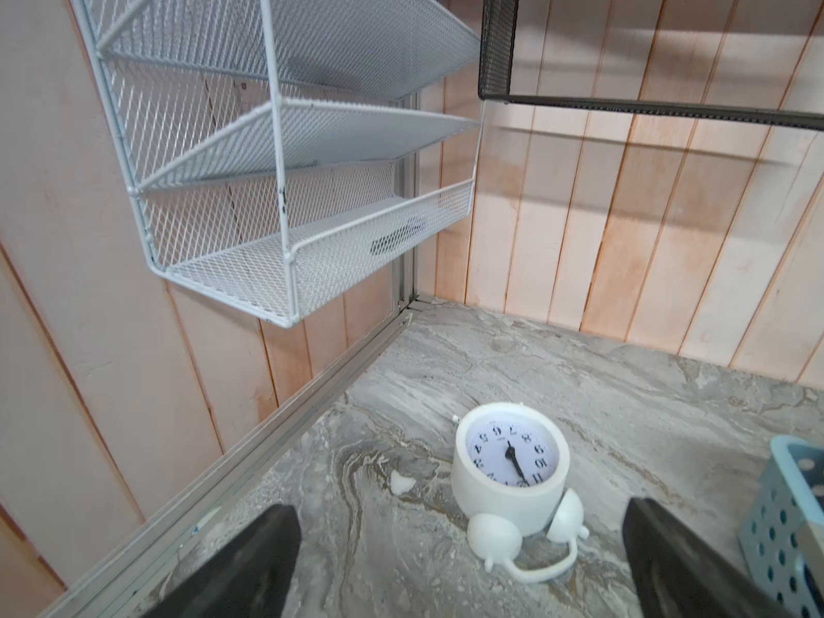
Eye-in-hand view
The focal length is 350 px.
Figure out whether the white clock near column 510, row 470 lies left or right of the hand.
right

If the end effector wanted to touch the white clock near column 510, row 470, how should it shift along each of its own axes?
36 mm to the right / 124 mm down / 118 mm forward

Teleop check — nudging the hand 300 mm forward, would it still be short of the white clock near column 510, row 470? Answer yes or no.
no

